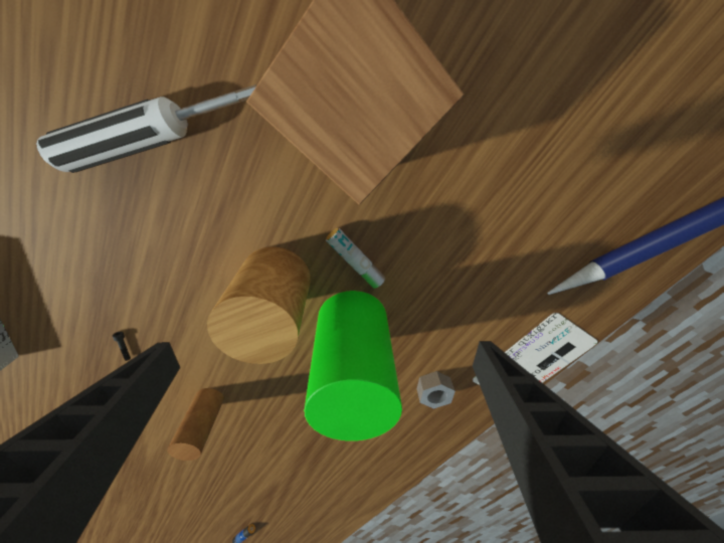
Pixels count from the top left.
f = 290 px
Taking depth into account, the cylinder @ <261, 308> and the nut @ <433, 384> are 16 cm apart.
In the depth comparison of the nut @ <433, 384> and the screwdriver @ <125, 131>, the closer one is the screwdriver.
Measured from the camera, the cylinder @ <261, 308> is 14 cm away.
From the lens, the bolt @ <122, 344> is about 21 cm away.
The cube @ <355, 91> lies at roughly 10 cm from the camera.
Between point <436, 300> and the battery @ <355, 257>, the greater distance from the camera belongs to point <436, 300>.
